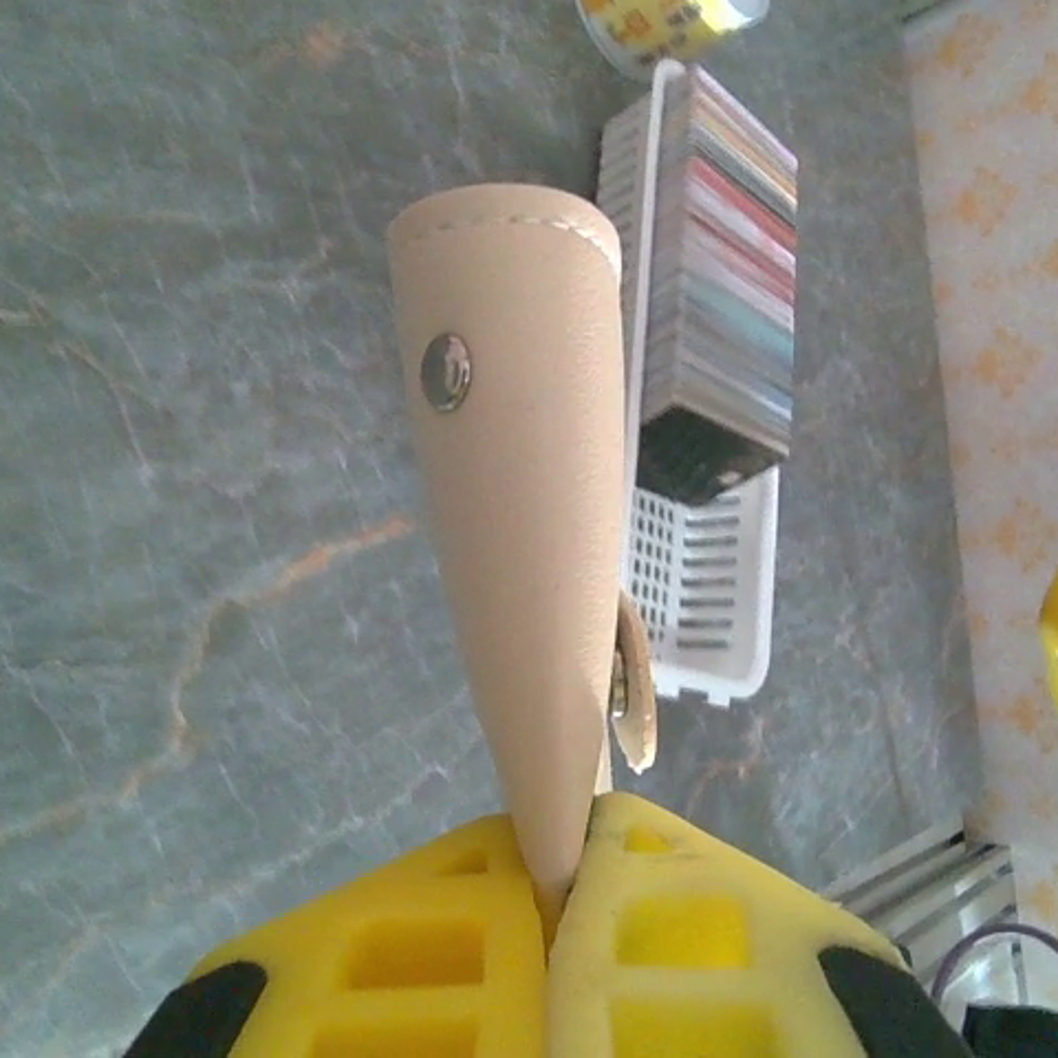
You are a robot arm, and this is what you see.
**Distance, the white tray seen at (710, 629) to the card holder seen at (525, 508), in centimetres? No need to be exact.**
33 cm

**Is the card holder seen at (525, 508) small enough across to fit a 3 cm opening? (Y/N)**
Y

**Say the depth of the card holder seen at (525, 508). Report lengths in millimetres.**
74 mm

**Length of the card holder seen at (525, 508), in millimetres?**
60 mm

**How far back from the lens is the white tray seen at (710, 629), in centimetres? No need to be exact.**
39 cm

